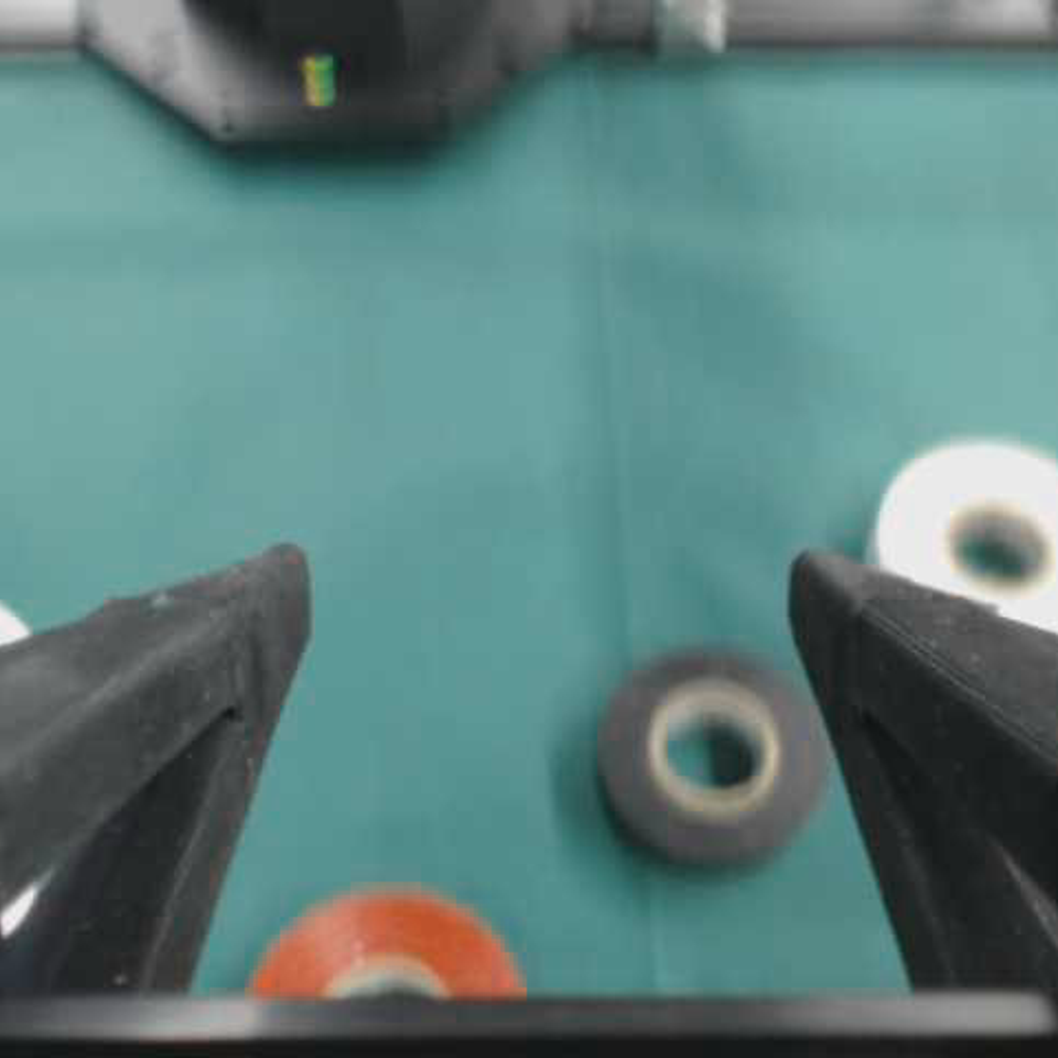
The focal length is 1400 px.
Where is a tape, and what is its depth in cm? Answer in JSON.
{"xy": [378, 942], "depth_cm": 37.3}
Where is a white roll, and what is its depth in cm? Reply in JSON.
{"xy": [990, 523], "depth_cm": 45.7}
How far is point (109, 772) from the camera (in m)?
0.104
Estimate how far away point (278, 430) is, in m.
0.474
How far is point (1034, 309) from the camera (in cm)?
52.1
